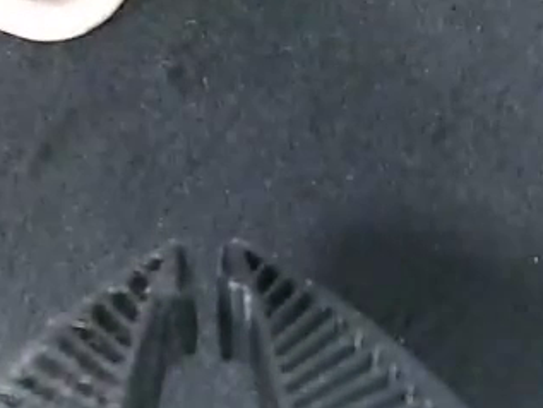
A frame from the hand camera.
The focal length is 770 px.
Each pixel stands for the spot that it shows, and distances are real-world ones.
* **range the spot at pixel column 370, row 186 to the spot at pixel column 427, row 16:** 0.04 m.
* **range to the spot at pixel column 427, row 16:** 0.17 m.
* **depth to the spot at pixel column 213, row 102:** 0.17 m.
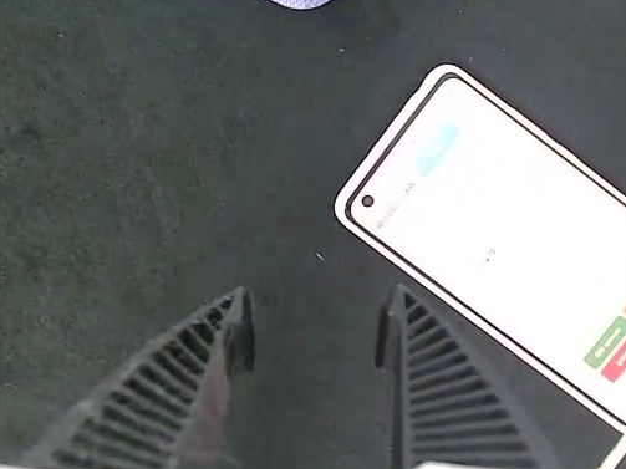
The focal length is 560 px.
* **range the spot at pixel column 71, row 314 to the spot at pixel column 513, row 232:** 0.19 m.
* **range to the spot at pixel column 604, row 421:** 0.24 m.
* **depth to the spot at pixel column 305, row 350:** 0.24 m.
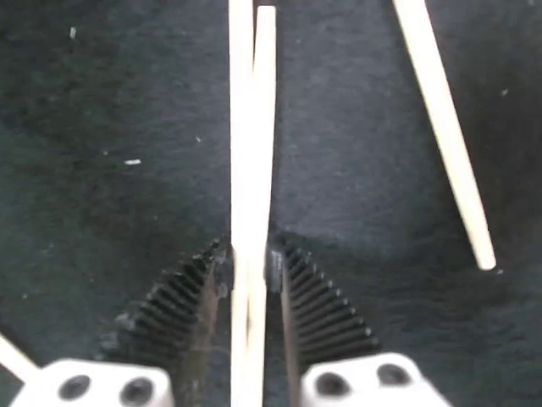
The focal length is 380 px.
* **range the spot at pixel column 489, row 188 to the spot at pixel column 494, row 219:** 0.01 m.
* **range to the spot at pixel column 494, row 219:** 0.11 m.
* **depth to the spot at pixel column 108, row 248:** 0.11 m.
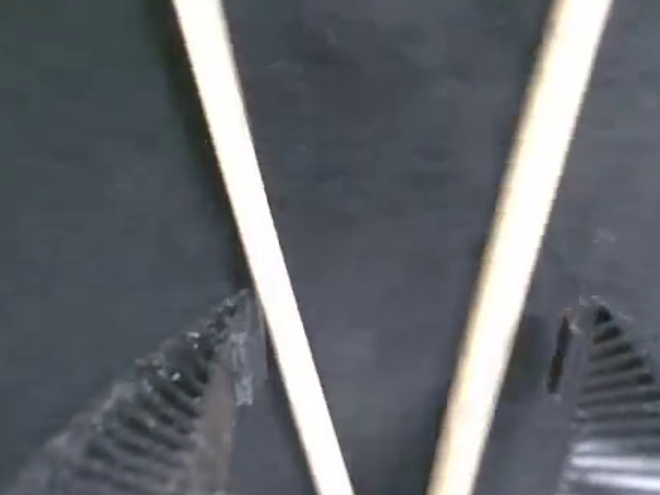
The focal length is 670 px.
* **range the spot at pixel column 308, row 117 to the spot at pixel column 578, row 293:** 0.06 m.
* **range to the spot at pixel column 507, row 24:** 0.12 m.
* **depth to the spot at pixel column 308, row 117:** 0.12 m.
